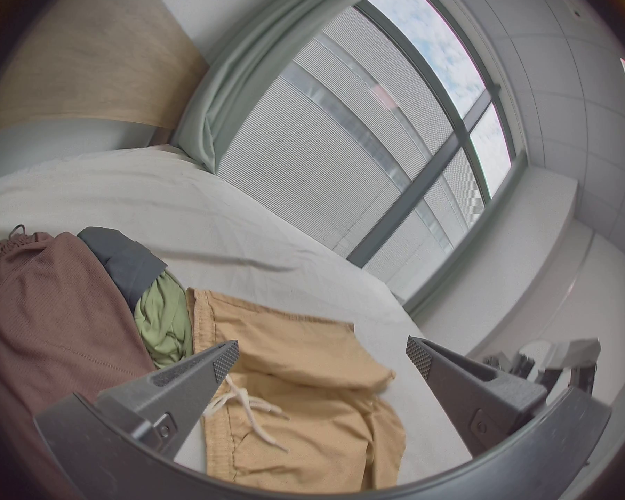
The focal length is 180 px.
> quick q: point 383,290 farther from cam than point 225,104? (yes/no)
Yes
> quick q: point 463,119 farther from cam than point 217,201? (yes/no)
Yes
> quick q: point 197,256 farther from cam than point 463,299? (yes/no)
No
